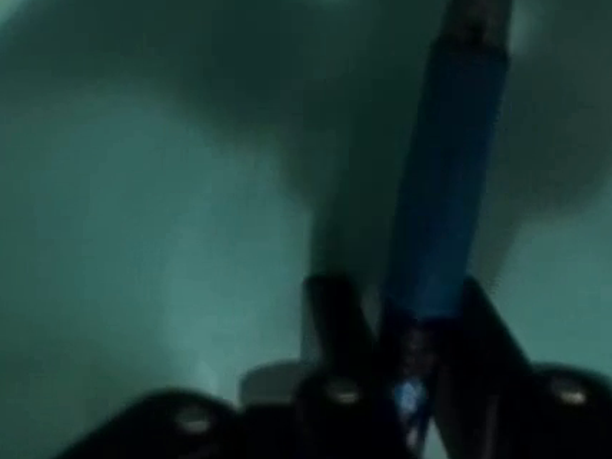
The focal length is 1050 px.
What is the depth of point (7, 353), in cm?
13.6
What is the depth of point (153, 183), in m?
0.146
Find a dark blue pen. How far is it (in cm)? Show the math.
Position in the image: (465, 72)
Endpoints: (402, 172), (482, 188)
Size in pixels = sqrt((482 - 402)^2 + (188 - 172)^2) = 82 px
True size ≈ 1.1 cm
Distance = focal length * true size / size in pixels = 1050 * 1.1 / 82 = 14.1 cm
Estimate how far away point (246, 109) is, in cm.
14.6
